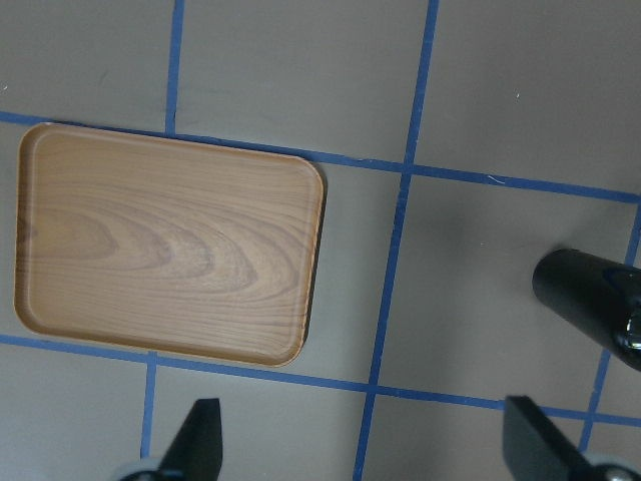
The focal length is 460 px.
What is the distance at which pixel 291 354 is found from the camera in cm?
50.3

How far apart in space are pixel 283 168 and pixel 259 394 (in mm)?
248

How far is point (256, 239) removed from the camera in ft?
1.59

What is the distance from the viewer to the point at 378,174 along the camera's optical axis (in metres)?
0.47

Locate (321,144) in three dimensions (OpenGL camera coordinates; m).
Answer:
(-0.002, 0.098, -0.469)

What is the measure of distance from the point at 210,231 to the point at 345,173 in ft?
0.50

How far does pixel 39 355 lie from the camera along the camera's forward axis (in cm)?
51.1

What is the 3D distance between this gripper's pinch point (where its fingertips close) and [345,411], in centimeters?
37.8

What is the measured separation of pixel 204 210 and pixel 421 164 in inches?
8.92

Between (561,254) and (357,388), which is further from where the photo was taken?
(357,388)

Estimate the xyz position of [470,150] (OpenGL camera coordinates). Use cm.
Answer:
(14.8, 9.2, -46.7)

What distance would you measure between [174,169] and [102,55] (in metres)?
0.13

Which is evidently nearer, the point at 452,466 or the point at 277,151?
the point at 277,151

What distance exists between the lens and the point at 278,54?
456 mm

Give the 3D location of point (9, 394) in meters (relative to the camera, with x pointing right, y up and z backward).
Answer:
(-0.353, -0.171, -0.520)

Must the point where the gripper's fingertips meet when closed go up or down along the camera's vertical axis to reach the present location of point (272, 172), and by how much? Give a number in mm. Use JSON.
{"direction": "up", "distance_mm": 128}

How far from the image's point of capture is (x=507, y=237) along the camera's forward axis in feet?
1.58

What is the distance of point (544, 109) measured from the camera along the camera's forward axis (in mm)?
460

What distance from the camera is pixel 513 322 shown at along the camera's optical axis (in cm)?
49.6

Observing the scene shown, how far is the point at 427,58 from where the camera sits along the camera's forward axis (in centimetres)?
45.4

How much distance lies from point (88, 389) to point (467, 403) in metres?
0.42

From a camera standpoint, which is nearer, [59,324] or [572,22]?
[572,22]

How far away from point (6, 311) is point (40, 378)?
83 millimetres

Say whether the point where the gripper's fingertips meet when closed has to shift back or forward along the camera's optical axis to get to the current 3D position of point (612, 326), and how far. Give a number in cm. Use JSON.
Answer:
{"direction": "forward", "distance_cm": 18.2}

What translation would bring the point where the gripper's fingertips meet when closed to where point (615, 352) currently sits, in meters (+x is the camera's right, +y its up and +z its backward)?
(0.206, -0.025, -0.186)
